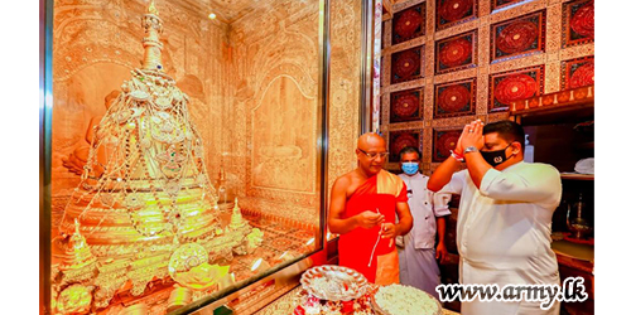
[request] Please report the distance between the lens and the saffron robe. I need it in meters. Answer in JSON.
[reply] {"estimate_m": 1.44}
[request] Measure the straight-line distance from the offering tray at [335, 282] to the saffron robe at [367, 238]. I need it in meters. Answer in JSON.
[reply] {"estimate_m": 0.34}
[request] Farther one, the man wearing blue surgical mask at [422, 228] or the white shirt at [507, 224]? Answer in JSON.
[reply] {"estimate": "man wearing blue surgical mask"}
